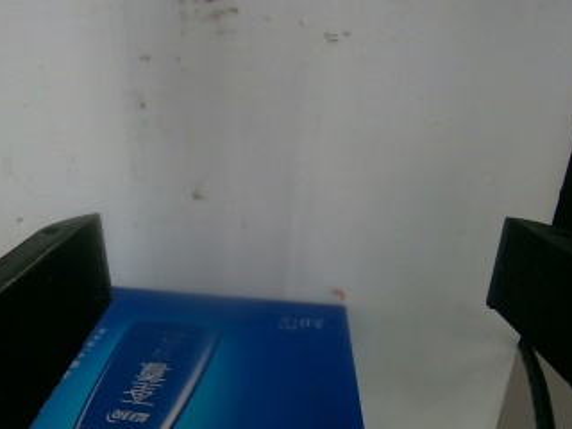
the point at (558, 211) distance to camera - 28.1 cm
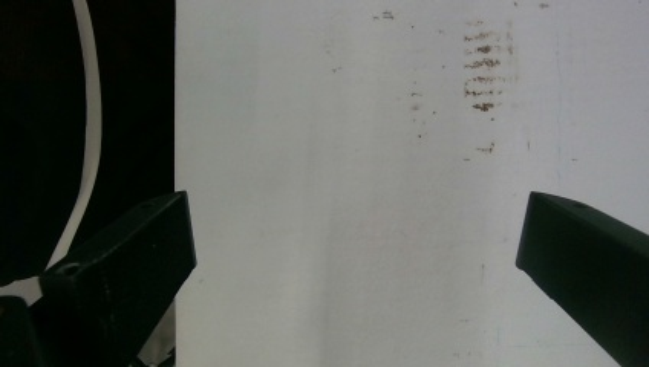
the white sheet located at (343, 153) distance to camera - 25.4 cm
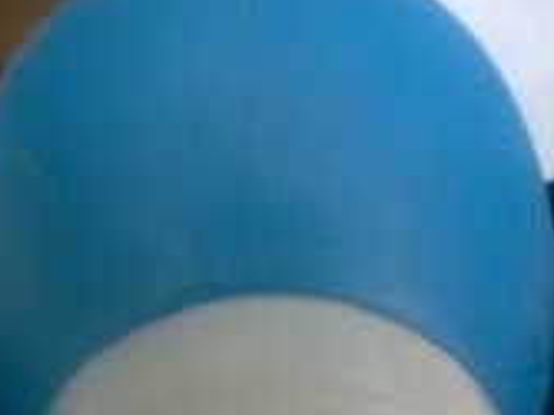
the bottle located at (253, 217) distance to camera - 6.9 cm
